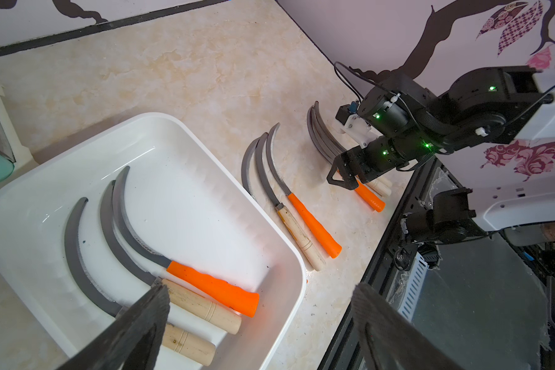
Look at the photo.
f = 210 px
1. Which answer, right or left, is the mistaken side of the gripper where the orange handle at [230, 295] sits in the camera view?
Right.
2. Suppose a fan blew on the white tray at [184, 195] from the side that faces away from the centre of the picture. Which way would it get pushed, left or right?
Right.
